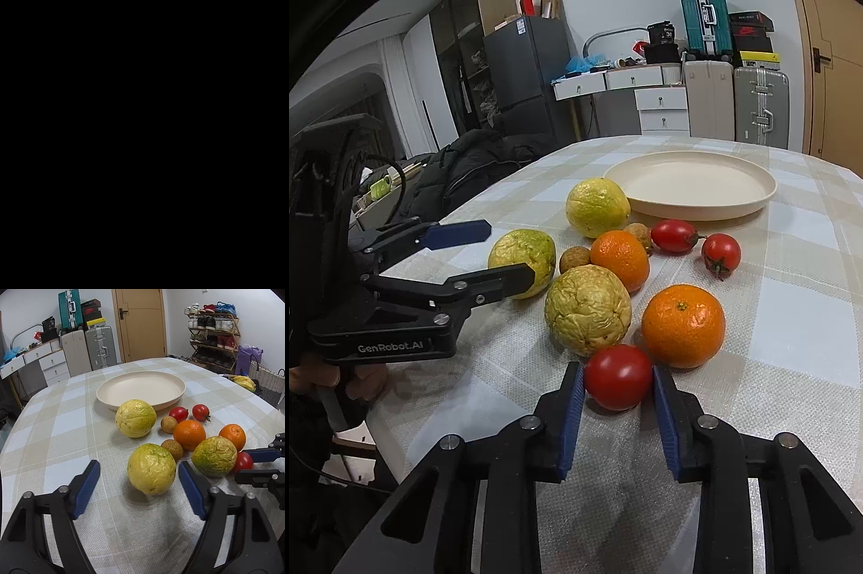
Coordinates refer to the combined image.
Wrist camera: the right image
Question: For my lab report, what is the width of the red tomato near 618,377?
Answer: 0.031 metres

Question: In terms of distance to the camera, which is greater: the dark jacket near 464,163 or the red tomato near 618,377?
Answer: The dark jacket

